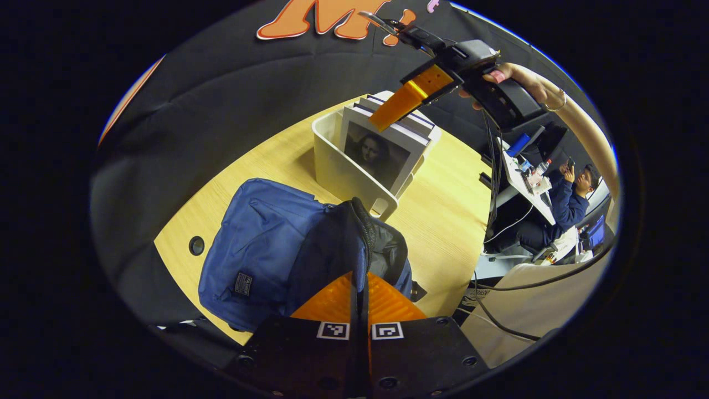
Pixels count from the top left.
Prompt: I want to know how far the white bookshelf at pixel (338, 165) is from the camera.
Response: 355 mm

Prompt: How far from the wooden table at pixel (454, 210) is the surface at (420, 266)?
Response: 248 mm

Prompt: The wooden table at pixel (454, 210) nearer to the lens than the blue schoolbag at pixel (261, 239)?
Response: no

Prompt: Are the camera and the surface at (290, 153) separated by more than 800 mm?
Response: no

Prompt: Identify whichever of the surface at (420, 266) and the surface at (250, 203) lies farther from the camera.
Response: the surface at (420, 266)

